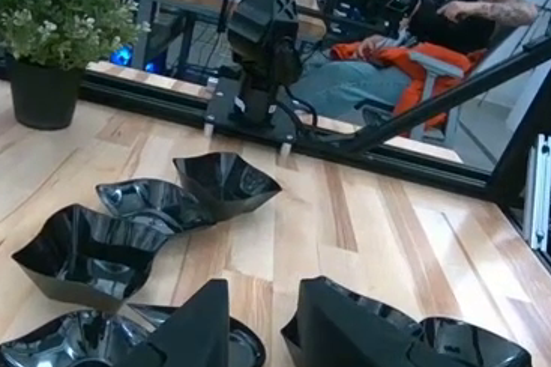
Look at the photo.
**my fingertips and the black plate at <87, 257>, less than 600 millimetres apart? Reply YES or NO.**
YES

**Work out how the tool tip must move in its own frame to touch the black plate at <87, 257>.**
left 117 millimetres / down 103 millimetres / forward 252 millimetres

